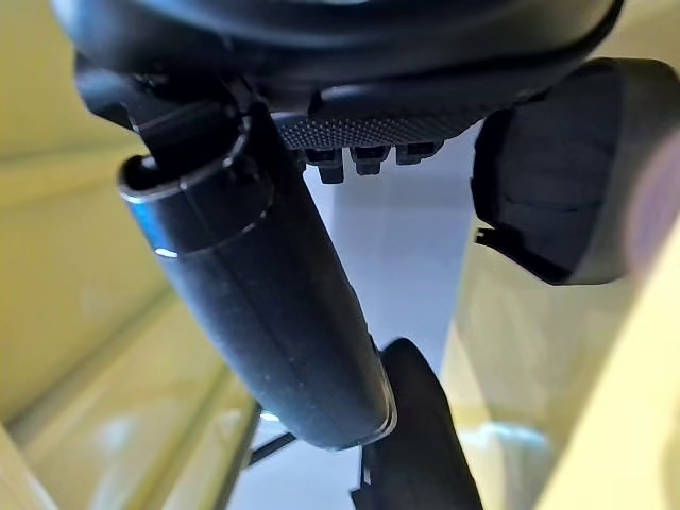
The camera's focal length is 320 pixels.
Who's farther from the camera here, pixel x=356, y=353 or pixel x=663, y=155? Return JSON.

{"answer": "pixel x=663, y=155"}

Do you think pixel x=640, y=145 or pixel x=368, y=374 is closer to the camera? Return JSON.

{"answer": "pixel x=368, y=374"}

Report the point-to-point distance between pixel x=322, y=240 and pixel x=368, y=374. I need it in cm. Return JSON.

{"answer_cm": 3.6}

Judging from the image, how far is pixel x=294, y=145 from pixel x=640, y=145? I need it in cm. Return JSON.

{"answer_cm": 20.9}

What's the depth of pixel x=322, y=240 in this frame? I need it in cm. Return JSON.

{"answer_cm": 6.3}

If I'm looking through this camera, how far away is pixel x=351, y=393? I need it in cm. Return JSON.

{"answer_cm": 7.6}

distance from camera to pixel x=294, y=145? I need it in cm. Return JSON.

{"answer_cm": 7.3}

